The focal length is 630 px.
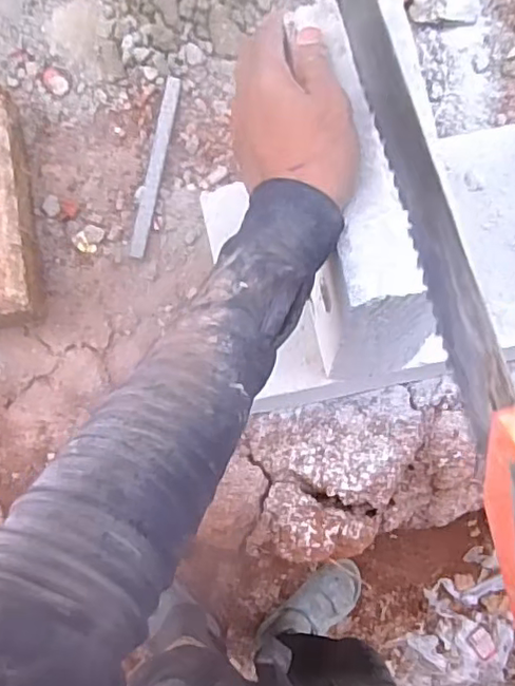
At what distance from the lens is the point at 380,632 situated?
1.29 meters

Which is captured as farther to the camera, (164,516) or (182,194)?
(182,194)

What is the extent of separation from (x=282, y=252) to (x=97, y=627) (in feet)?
0.67

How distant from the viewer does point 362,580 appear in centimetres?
130.4

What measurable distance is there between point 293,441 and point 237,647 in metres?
0.86

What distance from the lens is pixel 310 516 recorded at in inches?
23.67

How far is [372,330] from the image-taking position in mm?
431

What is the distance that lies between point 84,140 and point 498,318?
1.441ft

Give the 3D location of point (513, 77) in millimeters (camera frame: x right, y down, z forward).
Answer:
(271, -266, 715)

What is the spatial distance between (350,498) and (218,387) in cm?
34.0

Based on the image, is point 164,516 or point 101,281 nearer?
point 164,516

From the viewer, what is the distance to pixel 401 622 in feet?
4.21

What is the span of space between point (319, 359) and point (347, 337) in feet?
0.44

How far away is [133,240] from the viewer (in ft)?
2.21

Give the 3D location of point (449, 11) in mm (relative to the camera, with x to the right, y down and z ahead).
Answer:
(192, -315, 690)

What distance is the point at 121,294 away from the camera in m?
0.67

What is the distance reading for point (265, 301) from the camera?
33.5 centimetres

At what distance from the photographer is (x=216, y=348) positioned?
323mm

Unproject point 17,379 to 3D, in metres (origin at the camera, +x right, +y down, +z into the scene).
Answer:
(-0.235, 0.044, 0.640)

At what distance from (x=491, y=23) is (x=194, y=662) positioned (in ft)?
2.36
